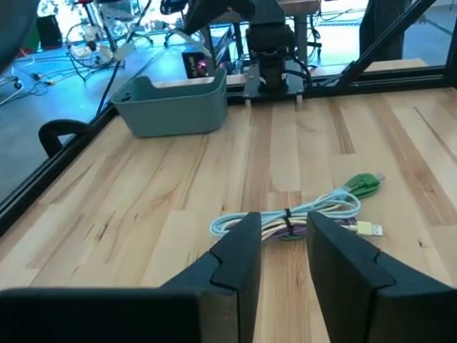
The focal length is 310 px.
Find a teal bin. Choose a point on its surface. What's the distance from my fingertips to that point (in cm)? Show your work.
Where the fingertips would meet: at (285, 228), depth: about 11.0 cm
Teal bin: at (182, 110), depth: about 56.0 cm
Ahead = object depth - fingertip depth = 56.0 - 11.0 = 45.0 cm
Right of the fingertips: about -14.6 cm
Down from the fingertips: about -13.6 cm
Straight-line distance = sqrt(ahead^2 + right^2 + down^2) = sqrt(45.0^2 + (-14.6)^2 + (-13.6)^2) = 49.2 cm
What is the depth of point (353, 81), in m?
0.65
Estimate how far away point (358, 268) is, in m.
0.07
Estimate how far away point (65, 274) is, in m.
0.36
